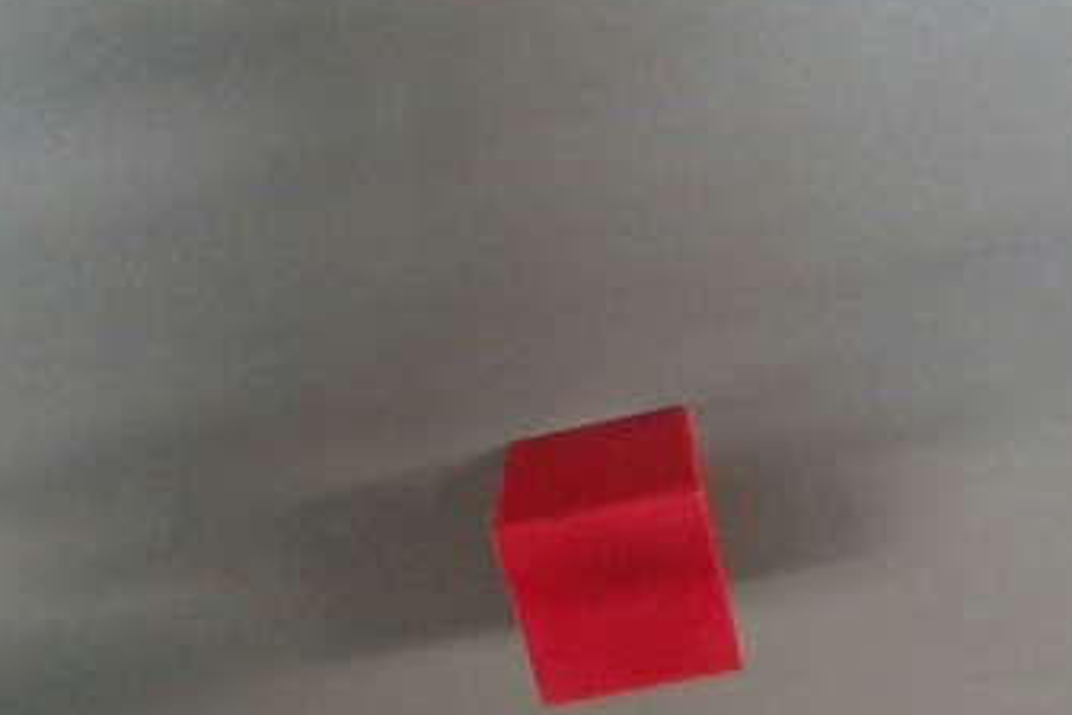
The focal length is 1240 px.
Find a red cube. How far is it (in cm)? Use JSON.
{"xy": [607, 547], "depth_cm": 20.5}
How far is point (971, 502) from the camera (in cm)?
23.7
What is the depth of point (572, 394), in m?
0.231
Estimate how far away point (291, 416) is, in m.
0.234
